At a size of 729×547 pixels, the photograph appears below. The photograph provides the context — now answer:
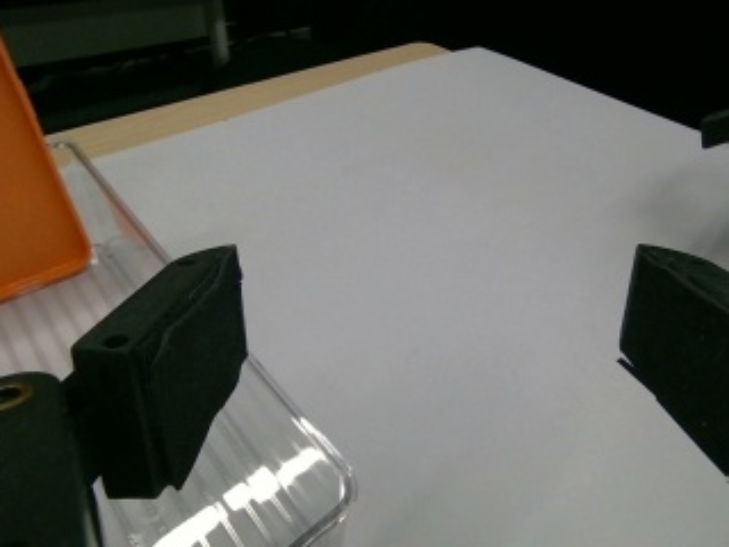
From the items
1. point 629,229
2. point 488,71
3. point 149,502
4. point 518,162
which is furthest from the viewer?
point 488,71

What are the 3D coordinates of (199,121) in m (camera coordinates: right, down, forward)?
(-0.162, -0.150, 0.501)

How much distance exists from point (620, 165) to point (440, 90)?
212 mm

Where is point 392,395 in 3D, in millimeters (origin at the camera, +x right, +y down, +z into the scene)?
(15, 63, 254)

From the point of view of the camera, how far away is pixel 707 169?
1.498ft

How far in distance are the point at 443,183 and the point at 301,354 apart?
0.21 meters

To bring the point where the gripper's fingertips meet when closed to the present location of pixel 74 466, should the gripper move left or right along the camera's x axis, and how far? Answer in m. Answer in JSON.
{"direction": "left", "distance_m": 0.050}

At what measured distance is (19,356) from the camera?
0.853ft

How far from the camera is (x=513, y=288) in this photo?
0.32 meters

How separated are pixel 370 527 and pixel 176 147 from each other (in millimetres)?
342

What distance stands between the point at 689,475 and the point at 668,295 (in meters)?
0.20

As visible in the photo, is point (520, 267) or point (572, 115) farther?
point (572, 115)

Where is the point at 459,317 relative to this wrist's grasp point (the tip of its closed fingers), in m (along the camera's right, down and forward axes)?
(0.039, 0.025, 0.186)

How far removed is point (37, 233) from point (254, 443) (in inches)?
6.83

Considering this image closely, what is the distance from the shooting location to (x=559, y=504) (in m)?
0.22

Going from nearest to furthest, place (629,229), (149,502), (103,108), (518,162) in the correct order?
(149,502), (629,229), (518,162), (103,108)

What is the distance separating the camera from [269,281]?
1.022ft

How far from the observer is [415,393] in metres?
0.26

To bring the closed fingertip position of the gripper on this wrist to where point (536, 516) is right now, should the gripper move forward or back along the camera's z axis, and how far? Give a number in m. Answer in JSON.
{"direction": "forward", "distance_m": 0.101}

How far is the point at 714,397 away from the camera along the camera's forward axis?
0.243 ft

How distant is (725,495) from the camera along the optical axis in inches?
8.64

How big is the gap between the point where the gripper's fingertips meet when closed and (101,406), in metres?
0.07

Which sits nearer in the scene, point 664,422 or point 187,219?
point 664,422

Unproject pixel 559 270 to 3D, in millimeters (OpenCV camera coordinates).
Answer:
(136, -2, 335)

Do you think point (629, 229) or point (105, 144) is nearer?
point (629, 229)

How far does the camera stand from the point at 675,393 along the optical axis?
0.08 meters

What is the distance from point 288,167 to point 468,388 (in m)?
0.24
